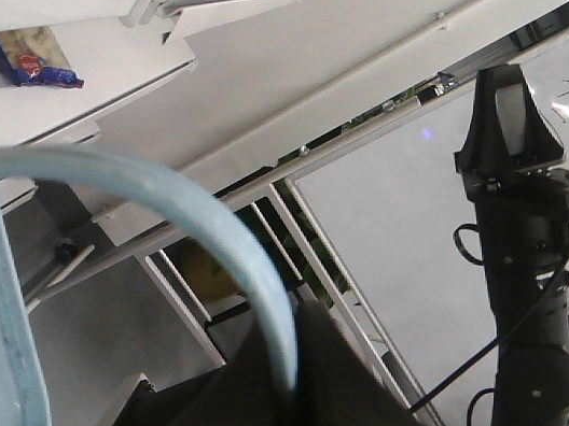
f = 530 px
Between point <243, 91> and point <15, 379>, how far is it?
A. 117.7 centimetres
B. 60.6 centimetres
A
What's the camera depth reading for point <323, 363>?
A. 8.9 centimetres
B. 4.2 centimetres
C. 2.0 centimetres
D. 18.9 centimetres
A
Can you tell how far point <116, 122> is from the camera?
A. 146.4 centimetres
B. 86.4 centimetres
A
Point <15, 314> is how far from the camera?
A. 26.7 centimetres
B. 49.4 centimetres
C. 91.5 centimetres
A
